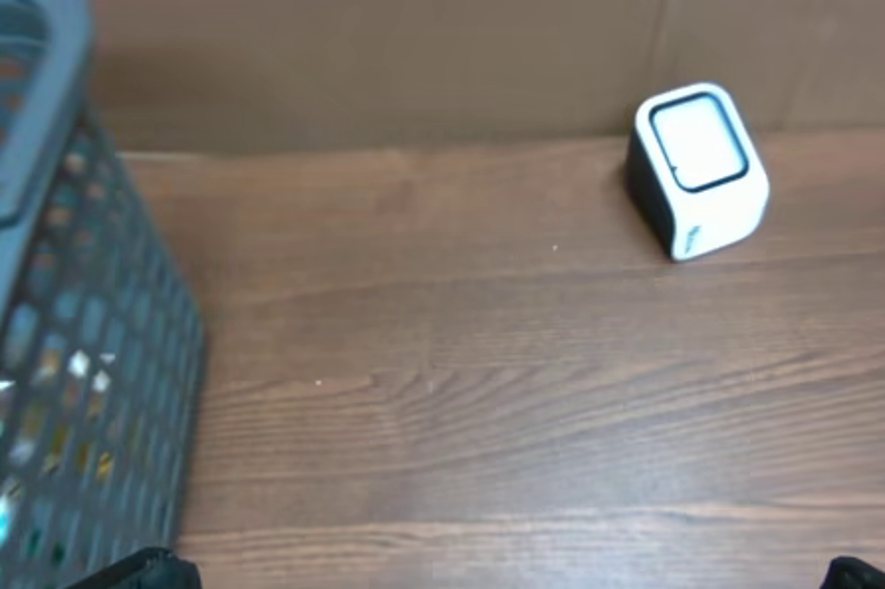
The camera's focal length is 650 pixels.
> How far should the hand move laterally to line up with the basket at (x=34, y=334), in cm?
Left: 20.3 cm.
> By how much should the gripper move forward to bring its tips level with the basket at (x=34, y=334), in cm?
Approx. 18.6 cm.
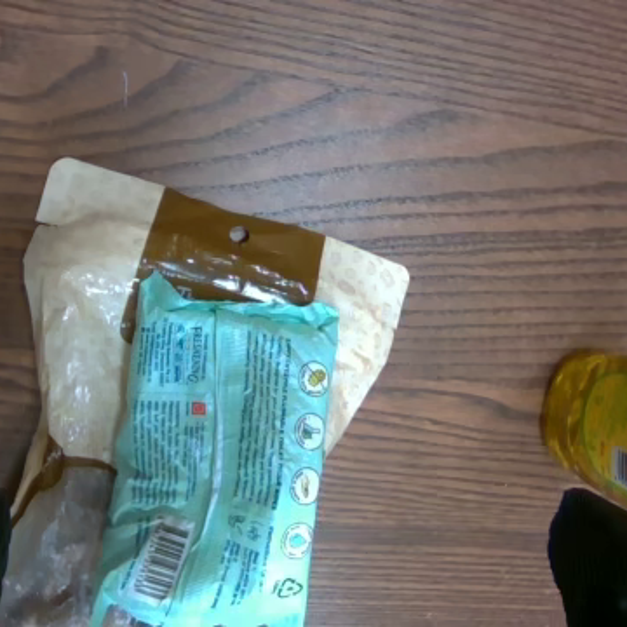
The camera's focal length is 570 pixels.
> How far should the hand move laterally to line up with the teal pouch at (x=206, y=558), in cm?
Left: 2.2 cm.
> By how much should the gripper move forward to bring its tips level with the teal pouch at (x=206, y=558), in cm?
Approx. 6.9 cm.
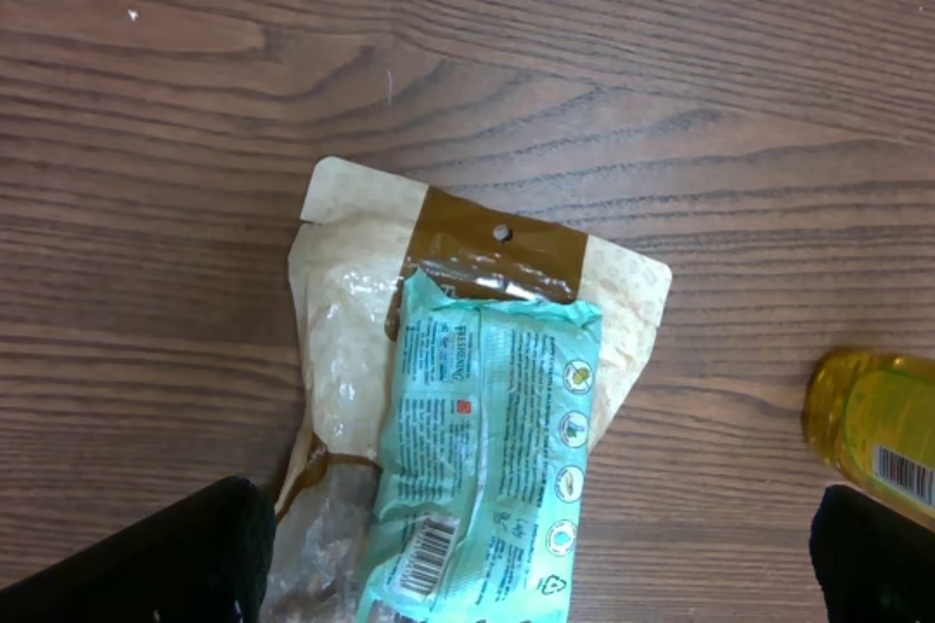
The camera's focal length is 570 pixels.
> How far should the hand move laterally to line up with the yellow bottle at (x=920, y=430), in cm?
Right: 14.9 cm.
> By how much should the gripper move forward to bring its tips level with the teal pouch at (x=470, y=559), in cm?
Approx. 6.8 cm.
